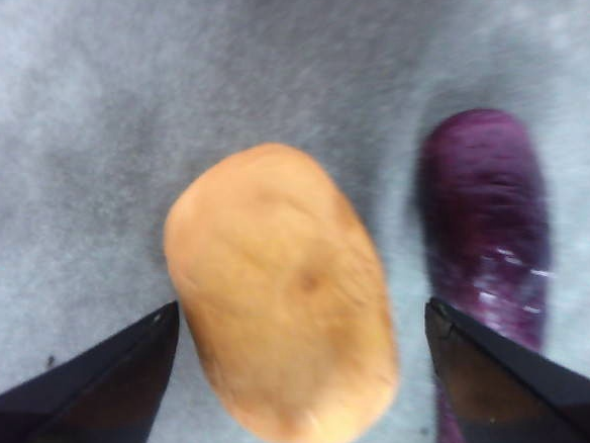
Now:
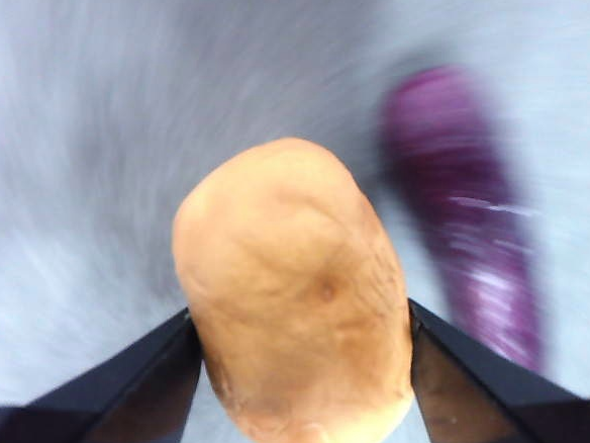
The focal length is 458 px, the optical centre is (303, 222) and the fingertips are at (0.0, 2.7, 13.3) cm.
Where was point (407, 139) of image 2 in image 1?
[443, 176]
